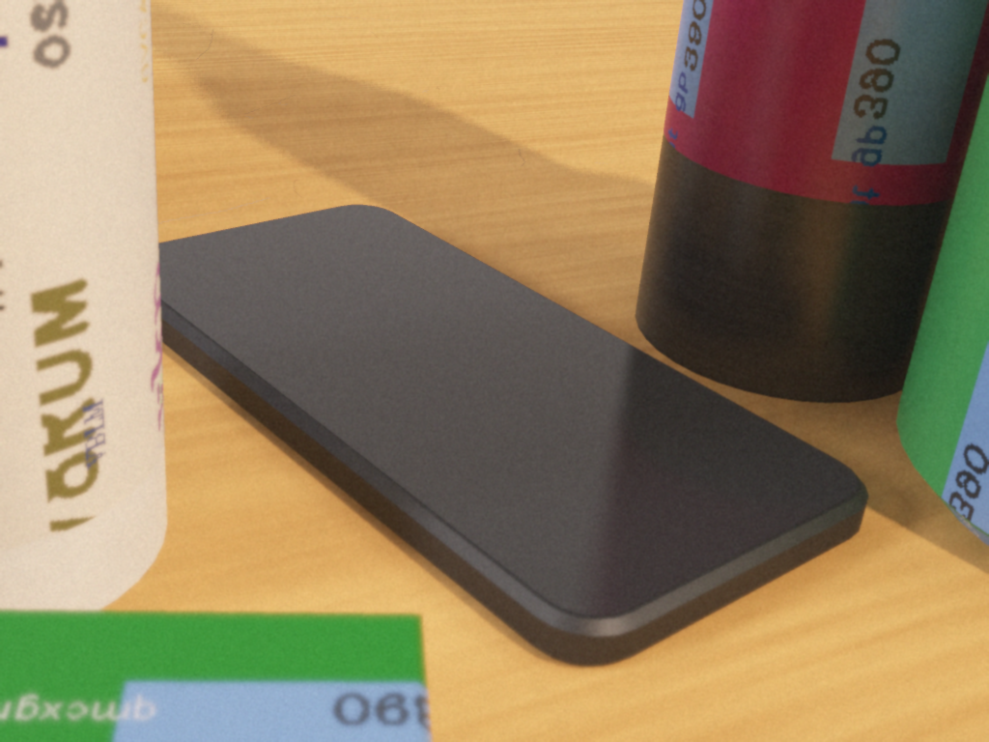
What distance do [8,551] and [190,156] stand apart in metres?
0.190

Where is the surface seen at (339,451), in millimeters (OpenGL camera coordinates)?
(-24, -13, -202)

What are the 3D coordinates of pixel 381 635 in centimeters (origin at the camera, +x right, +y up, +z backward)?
(-1.0, -2.3, -11.3)

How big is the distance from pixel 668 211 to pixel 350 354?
0.224 feet

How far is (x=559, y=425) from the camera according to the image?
214 millimetres

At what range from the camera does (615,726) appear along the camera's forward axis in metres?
0.165

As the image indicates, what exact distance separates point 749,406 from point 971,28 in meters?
0.076

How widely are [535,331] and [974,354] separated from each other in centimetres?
7.9

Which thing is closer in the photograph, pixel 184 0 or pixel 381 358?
pixel 381 358

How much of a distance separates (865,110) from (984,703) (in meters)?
0.099

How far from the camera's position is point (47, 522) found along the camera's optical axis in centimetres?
16.3

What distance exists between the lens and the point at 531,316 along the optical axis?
0.818ft

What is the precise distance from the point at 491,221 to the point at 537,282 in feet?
0.115

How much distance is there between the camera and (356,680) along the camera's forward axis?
10.7 centimetres

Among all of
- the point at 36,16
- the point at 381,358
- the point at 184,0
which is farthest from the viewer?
the point at 184,0

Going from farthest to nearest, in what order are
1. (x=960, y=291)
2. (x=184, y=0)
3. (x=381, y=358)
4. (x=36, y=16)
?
1. (x=184, y=0)
2. (x=381, y=358)
3. (x=960, y=291)
4. (x=36, y=16)

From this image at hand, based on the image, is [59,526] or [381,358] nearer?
[59,526]

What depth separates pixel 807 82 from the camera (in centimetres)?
22.0

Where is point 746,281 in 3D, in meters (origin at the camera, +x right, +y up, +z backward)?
(0.046, 0.016, -0.239)

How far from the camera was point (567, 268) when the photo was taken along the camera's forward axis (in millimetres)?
292

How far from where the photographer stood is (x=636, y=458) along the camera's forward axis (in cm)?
20.7

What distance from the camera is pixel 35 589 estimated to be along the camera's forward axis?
0.545 feet
